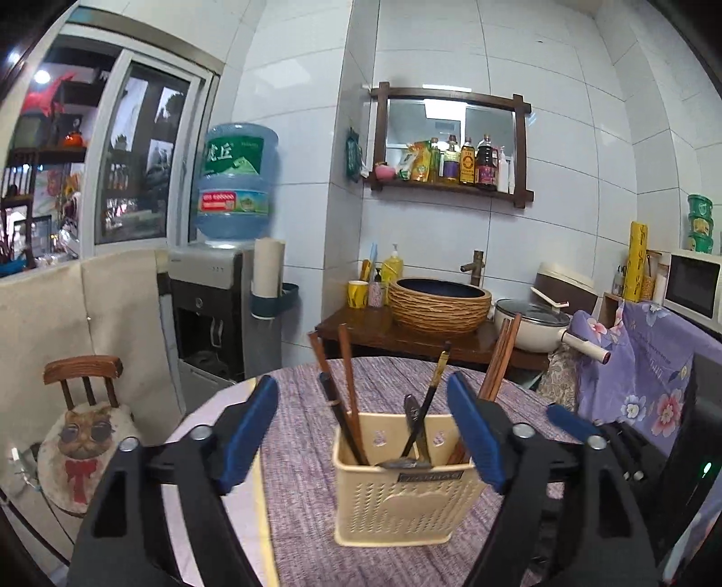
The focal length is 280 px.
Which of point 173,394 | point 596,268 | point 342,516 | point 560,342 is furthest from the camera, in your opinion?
point 596,268

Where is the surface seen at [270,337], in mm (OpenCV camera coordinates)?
(-324, 123, 941)

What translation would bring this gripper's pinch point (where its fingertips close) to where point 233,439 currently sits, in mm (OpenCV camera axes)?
(-40, 8, -57)

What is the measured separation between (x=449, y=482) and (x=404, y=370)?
0.459m

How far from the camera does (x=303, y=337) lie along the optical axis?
99.8 cm

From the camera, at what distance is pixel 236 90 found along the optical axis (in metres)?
0.842

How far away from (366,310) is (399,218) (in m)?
0.445

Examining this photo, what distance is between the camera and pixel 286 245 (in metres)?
0.933

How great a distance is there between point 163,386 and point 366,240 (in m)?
1.058

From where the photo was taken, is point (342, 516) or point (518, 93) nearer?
point (342, 516)

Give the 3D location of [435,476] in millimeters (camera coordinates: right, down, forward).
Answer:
(55, 131, 174)

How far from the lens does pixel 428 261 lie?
119.7 centimetres

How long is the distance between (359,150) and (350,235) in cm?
35.7

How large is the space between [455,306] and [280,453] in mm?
641

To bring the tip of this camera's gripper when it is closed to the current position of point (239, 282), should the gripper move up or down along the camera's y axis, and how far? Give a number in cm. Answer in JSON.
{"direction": "up", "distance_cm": 9.2}

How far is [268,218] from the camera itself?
88.2 cm

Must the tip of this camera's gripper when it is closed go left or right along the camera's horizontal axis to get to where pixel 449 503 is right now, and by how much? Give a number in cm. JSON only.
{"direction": "right", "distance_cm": 7.8}

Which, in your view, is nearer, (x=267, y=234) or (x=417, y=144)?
(x=267, y=234)

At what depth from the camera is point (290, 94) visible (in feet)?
2.625

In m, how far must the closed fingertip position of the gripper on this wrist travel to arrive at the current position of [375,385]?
0.453

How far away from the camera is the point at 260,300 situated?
761mm

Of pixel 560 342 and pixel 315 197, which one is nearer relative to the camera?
pixel 560 342

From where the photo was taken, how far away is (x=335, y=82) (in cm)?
75.2

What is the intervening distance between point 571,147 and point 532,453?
58.12 inches

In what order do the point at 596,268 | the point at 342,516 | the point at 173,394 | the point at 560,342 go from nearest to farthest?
the point at 342,516 → the point at 560,342 → the point at 173,394 → the point at 596,268

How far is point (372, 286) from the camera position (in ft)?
3.790

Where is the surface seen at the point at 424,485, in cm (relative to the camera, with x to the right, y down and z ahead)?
(4.9, 14.2, 17.8)
